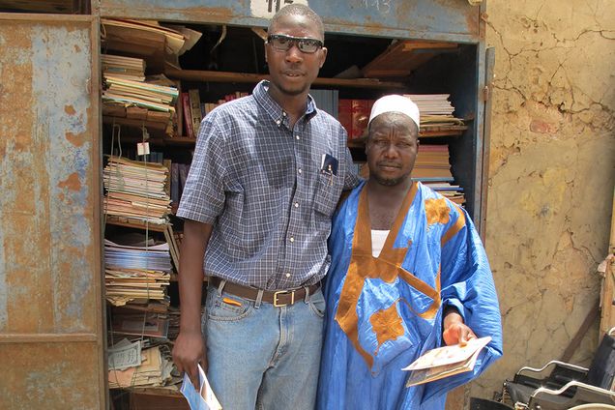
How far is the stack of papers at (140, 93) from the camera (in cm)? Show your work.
Opposite edges: (103, 83), (177, 98)
True span: about 37.1 cm
Span in the image = sqrt((177 - 103)^2 + (98 - 83)^2) = 76 px
Focal length: about 550 px
Depth = focal length * true span / span in the image = 550 * 37.1 / 76 = 268.5 cm
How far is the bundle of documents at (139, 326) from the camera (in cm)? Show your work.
Opposite edges: (109, 320), (169, 327)
True span: about 32.8 cm
Span in the image = sqrt((169 - 109)^2 + (327 - 320)^2) = 60 px
Depth = focal length * true span / span in the image = 550 * 32.8 / 60 = 300.7 cm
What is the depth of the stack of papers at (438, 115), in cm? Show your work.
Opposite edges: (404, 95), (464, 128)
True span: about 39.0 cm
Span in the image = sqrt((464 - 404)^2 + (128 - 95)^2) = 68 px
Depth = focal length * true span / span in the image = 550 * 39.0 / 68 = 315.4 cm
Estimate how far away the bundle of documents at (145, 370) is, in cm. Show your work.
Opposite edges: (109, 366), (172, 366)
True span: about 33.1 cm
Span in the image = 172 - 109 = 63 px
Depth = focal length * true span / span in the image = 550 * 33.1 / 63 = 289.0 cm
